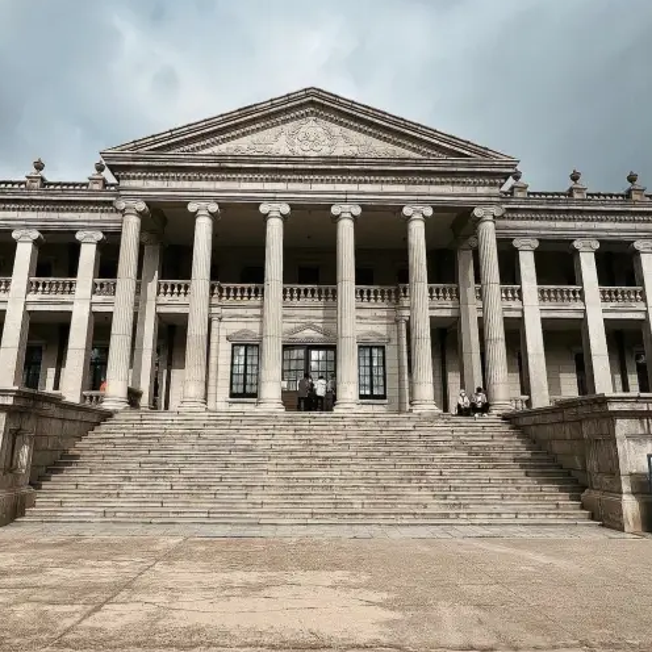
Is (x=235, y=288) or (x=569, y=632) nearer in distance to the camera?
(x=569, y=632)

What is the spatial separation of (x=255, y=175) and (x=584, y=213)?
52.1 ft

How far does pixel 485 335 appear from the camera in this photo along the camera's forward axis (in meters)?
23.7

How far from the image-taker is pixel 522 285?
26.9 m

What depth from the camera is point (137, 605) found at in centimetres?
580

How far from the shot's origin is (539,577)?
7.58 metres

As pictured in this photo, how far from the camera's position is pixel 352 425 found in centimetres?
1905

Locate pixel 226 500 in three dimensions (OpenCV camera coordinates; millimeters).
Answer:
(-2363, 4106, 13588)

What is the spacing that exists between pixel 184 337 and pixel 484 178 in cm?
1560

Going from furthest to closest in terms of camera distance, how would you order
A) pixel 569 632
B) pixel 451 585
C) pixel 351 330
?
1. pixel 351 330
2. pixel 451 585
3. pixel 569 632

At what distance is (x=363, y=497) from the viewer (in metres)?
14.0

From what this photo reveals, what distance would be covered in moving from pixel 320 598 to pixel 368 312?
2060 centimetres

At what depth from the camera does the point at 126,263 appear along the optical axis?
74.3 ft

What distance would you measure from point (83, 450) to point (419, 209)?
15.7 m

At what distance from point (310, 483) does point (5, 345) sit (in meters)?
18.1

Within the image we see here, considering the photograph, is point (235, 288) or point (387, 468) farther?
point (235, 288)

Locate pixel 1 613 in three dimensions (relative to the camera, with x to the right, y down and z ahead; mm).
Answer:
(-3106, 2743, 5457)

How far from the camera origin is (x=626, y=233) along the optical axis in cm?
2765

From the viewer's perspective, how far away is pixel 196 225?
23.3 metres

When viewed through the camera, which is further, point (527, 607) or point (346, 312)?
point (346, 312)

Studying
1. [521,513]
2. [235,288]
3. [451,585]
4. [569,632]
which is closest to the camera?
[569,632]

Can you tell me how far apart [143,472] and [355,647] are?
11333 mm

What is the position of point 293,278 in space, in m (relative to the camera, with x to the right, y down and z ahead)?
(-1.68, -2.50, 29.06)
